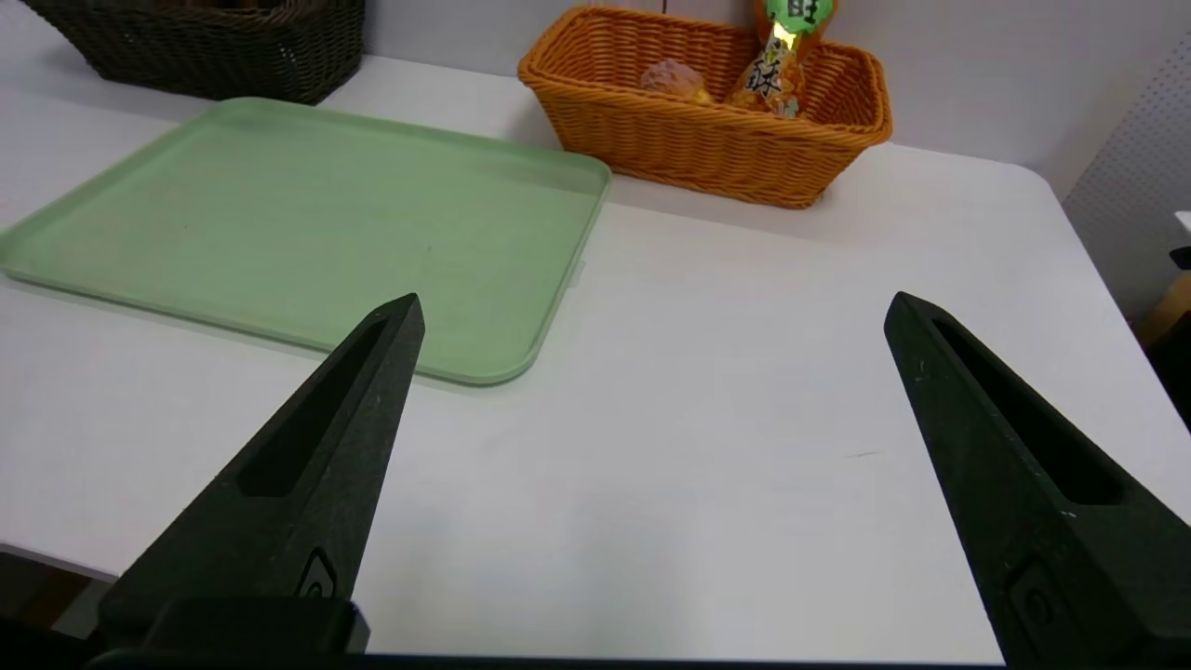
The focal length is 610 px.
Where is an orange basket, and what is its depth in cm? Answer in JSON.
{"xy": [713, 147], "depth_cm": 47.8}
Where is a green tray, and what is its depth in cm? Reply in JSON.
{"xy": [291, 212], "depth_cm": 46.5}
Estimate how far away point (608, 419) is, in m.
0.349
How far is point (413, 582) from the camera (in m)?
0.277
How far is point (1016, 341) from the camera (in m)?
0.419
